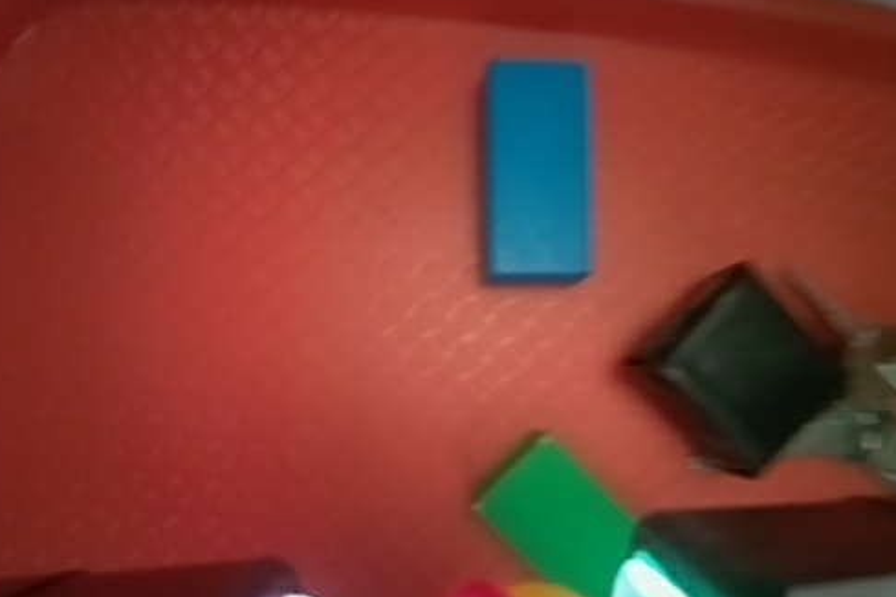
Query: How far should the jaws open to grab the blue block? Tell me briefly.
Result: About 3.0 centimeters, judging by the image.
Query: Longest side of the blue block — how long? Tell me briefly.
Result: 6.4 centimeters or so.
